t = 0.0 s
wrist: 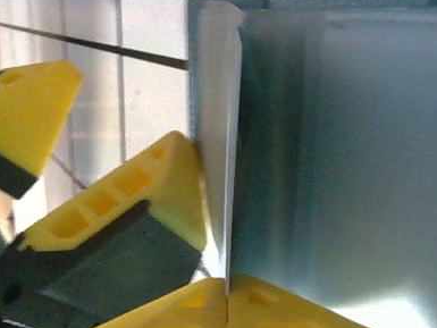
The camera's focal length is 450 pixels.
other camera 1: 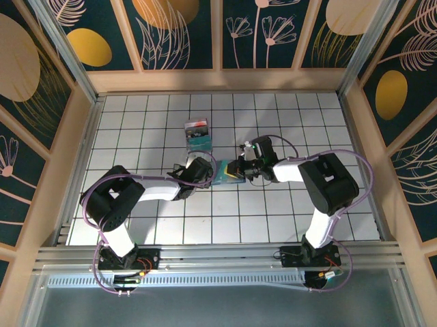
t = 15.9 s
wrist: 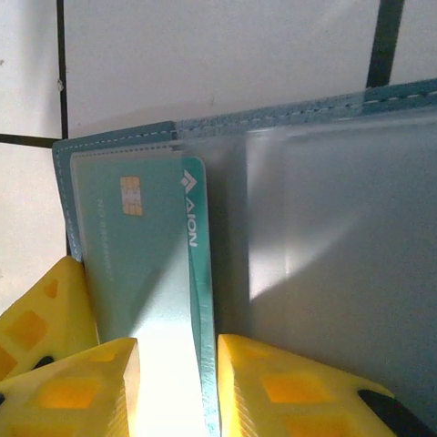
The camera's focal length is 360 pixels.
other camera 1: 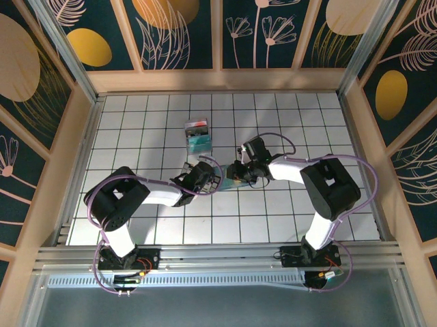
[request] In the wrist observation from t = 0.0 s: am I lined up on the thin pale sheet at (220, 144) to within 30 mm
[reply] Yep
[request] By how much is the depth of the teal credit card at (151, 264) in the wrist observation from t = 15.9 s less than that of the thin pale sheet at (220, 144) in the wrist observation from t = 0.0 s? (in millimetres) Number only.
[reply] 30
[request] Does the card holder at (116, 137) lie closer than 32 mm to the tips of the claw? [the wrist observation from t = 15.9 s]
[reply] Nope
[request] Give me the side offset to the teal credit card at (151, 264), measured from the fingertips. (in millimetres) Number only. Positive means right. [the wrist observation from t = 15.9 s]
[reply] -7
